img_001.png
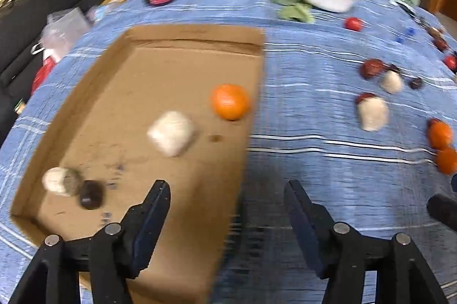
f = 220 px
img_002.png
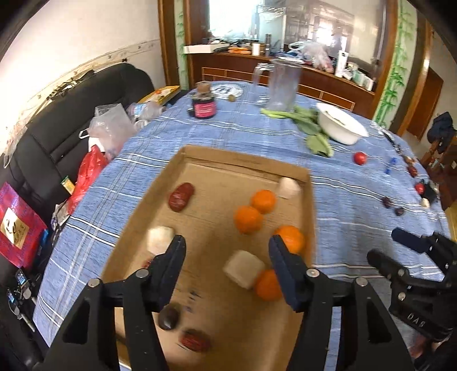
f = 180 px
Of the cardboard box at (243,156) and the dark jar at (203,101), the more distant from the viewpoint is the dark jar.
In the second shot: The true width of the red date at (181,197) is 2.6cm.
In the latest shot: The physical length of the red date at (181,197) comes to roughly 4.5cm.
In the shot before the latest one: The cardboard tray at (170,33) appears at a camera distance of 28.7cm.
